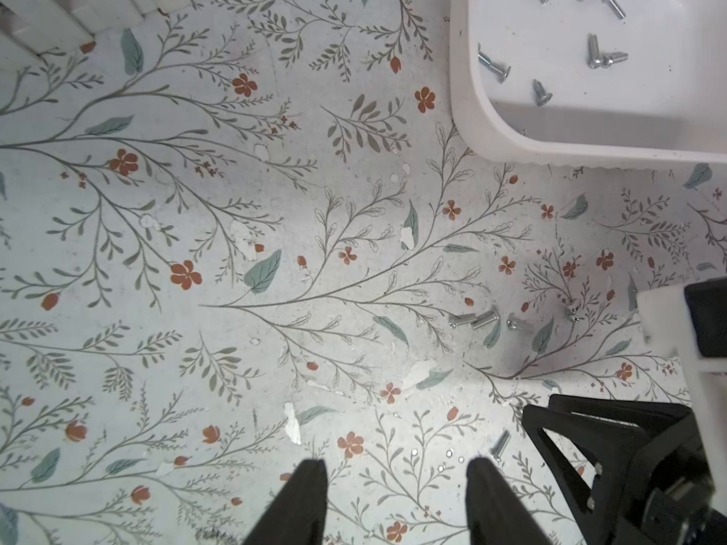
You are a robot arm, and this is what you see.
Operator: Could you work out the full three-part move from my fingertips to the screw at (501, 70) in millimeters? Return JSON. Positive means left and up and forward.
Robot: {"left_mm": -75, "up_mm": 107, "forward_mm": 235}
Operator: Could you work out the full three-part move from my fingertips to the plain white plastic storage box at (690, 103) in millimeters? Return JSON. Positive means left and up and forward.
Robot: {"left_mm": -248, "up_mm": 86, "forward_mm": 264}
